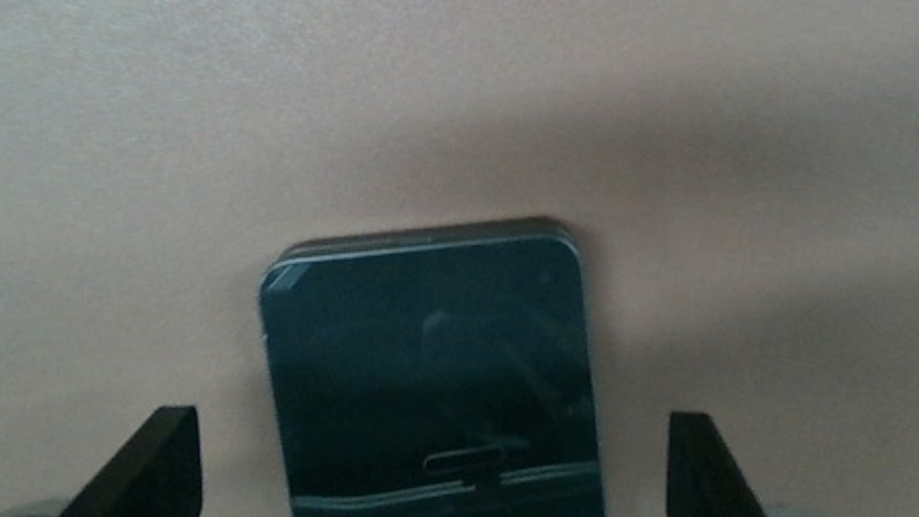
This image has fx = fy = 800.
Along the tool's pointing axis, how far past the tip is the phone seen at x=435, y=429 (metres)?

0.013

